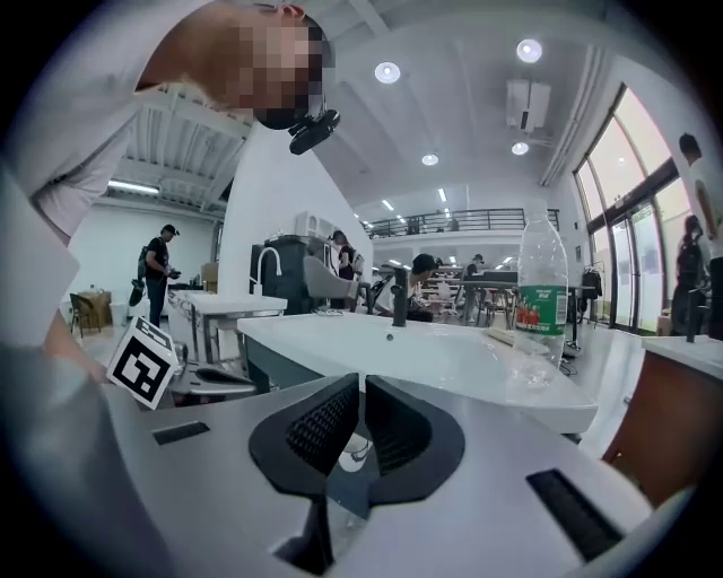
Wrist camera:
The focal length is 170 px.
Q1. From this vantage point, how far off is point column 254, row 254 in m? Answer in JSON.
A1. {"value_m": 1.62}

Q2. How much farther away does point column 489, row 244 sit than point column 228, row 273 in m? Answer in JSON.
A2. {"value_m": 3.53}

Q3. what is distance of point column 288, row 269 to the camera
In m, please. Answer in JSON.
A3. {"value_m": 1.38}

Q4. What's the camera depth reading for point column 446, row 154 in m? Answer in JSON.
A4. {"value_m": 4.46}

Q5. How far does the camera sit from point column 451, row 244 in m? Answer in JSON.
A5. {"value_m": 5.36}

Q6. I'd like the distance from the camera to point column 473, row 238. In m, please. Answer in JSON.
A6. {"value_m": 4.98}

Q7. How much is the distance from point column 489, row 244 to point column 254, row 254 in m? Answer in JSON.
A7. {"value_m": 6.28}

